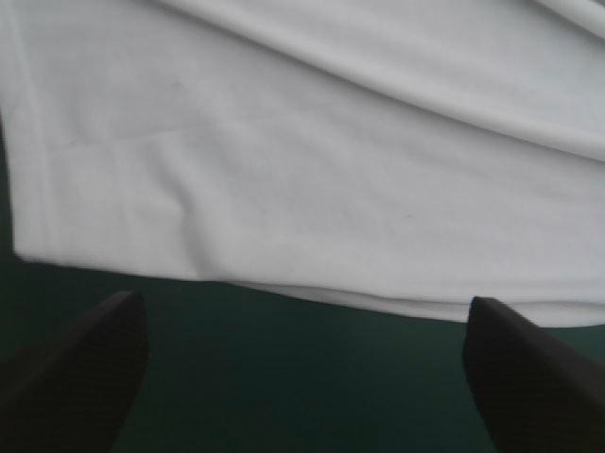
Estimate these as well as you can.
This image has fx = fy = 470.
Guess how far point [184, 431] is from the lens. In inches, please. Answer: The camera is 10.9 inches from point [184, 431].
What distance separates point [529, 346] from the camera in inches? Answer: It's roughly 3.7 inches from the lens.
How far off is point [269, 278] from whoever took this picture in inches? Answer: 10.7 inches.
